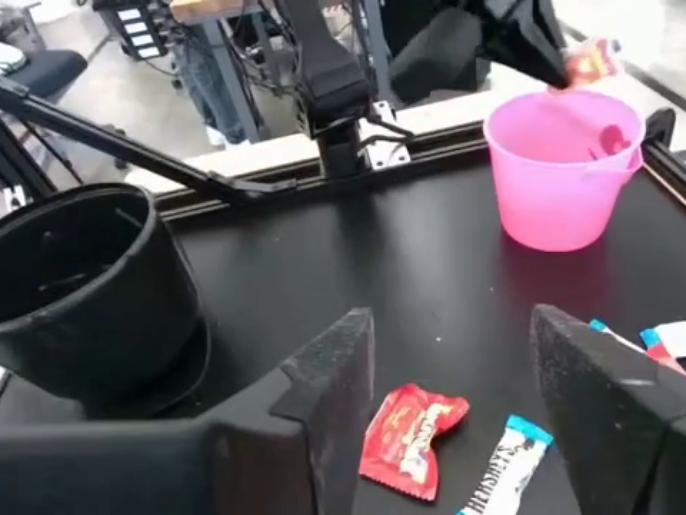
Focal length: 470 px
What tool-frame translation puts the tip on the red crinkly candy packet seen at 418,414?
Answer:
0.2 cm to the left / 18.5 cm down / 19.4 cm forward
